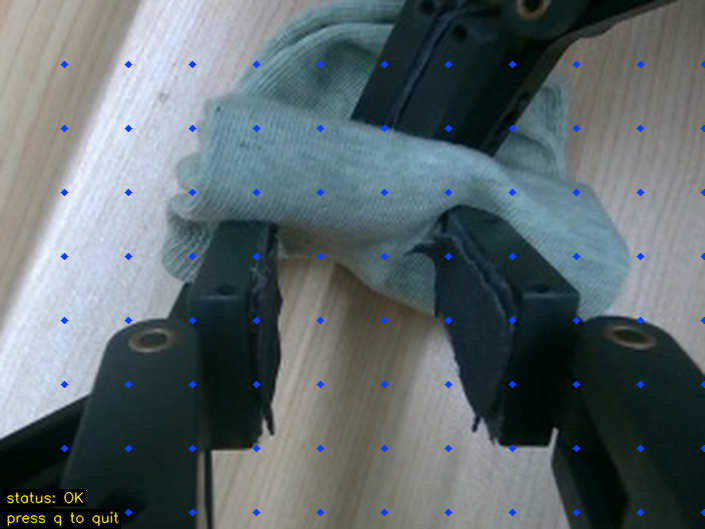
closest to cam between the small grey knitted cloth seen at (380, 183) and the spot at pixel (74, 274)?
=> The small grey knitted cloth seen at (380, 183)
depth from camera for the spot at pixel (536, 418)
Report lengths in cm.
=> 7.9 cm
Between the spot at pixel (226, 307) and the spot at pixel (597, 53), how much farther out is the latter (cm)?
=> 7.2 cm
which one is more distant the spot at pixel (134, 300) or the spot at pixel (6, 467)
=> The spot at pixel (134, 300)
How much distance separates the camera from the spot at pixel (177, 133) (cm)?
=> 13.6 cm
